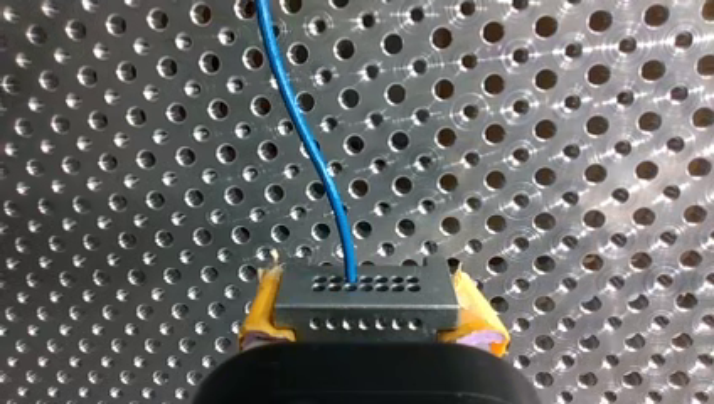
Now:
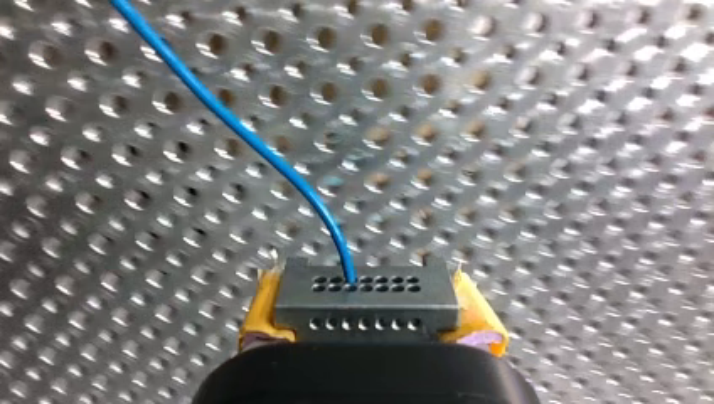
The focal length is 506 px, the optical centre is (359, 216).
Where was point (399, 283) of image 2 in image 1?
on the gripper
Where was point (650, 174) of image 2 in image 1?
out of view
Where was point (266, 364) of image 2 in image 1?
on the gripper
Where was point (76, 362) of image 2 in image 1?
out of view
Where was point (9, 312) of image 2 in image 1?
out of view
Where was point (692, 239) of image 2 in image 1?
out of view
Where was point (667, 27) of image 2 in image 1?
out of view
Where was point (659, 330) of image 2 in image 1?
out of view
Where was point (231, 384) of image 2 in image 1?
on the gripper
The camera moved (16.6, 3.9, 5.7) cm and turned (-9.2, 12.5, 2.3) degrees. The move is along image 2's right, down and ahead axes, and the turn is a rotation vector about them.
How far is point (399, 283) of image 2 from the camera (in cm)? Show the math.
Match in image 1: it moves with the camera, so can't triangulate
Estimated depth ≈ 12.7 cm
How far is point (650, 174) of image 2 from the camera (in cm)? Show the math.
Match in image 1: out of view, so can't triangulate
Estimated depth ≈ 22.5 cm
